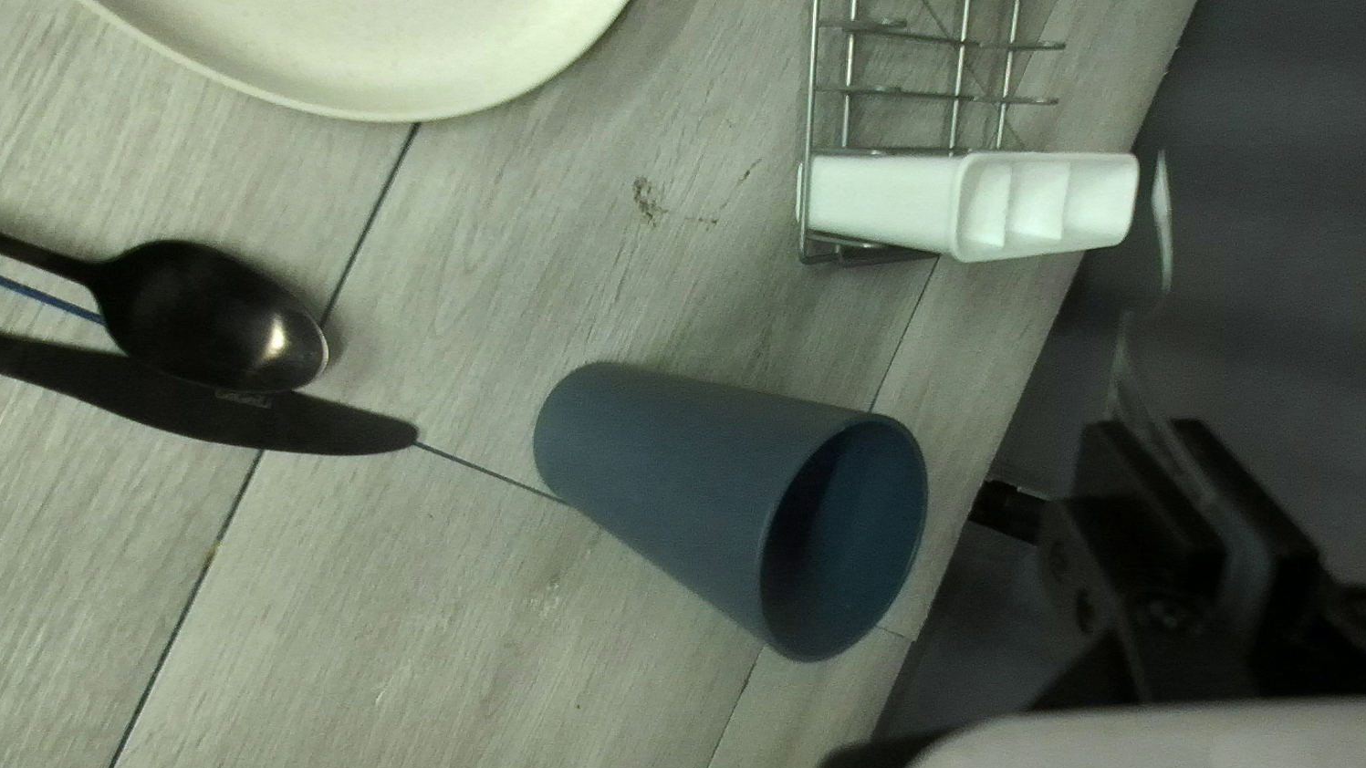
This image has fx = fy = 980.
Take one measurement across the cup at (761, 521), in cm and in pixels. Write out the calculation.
Actual span ≈ 15.6 cm
Edge pixels: (541, 477), (914, 553)
Apparent span = √((914 − 541)² + (553 − 477)²) = 381 px
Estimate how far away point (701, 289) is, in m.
0.449
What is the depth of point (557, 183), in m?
0.383
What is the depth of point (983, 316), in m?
0.624
